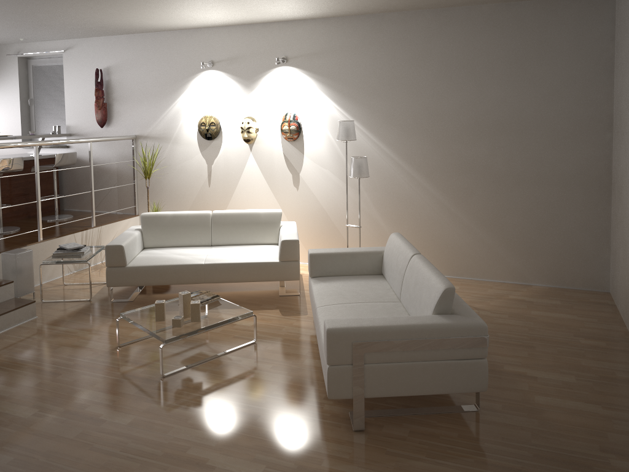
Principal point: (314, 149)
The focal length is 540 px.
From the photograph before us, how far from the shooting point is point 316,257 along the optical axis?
448 cm

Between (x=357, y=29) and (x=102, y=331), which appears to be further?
(x=357, y=29)

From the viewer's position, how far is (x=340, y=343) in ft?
9.50

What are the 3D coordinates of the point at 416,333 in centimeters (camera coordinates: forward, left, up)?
(292, -56, -100)

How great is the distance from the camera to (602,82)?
5.03m

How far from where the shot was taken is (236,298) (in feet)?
16.7

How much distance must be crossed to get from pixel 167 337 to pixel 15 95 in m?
5.65

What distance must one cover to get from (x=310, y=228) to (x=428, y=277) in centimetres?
296

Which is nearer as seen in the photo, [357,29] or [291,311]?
[291,311]

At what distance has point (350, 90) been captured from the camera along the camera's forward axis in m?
5.92

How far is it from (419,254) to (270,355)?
1295 mm

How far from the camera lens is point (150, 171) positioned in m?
6.32

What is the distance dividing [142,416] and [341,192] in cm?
337

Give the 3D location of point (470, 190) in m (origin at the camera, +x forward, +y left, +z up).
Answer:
(5.53, -1.60, -0.41)

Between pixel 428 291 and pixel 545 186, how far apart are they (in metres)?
2.60

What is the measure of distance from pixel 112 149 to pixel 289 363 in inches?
177

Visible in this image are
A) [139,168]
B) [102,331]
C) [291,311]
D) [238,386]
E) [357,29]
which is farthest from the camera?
[139,168]

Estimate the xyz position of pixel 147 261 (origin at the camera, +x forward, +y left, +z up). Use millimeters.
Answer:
(5002, 1556, -1037)

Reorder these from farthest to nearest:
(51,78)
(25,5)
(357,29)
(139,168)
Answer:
(51,78), (139,168), (357,29), (25,5)

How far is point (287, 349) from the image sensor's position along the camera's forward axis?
398 cm

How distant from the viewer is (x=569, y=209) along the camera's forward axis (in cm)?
521

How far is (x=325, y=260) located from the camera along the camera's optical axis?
176 inches

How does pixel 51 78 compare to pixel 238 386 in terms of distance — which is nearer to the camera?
pixel 238 386
